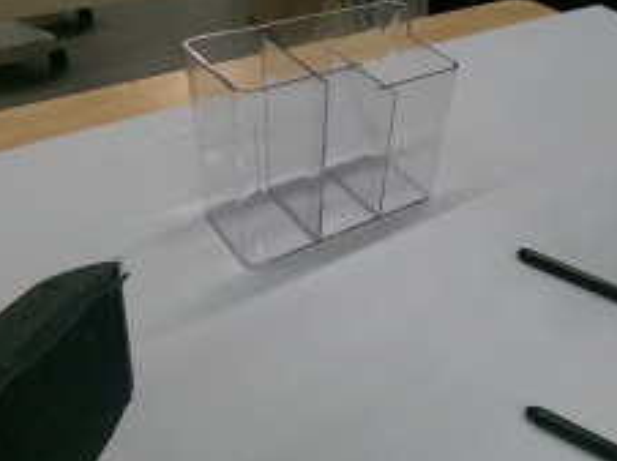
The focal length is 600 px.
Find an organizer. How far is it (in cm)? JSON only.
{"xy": [320, 88], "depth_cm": 26.1}
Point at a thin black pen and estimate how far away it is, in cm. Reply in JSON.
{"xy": [566, 429], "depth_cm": 24.0}
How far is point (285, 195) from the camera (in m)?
0.289
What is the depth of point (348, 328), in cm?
28.1
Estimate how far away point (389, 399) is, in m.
0.253
